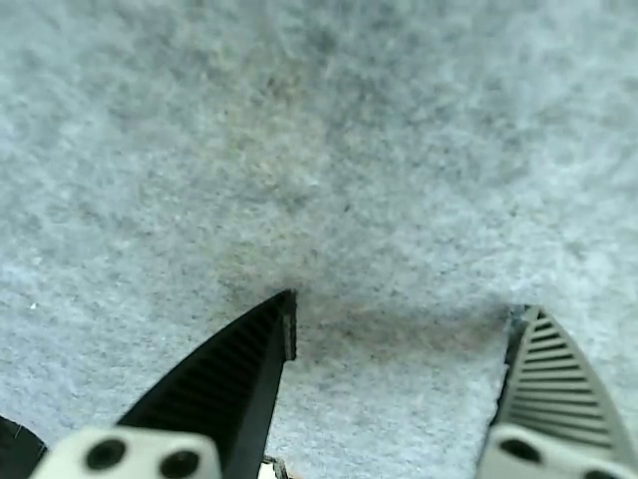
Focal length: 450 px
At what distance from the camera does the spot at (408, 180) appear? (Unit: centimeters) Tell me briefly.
Estimated at 8.4 cm.
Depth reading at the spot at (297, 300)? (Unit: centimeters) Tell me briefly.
Roughly 12.2 cm from the viewpoint.
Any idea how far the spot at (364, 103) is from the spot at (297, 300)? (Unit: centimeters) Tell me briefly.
Roughly 6.4 cm in a straight line.
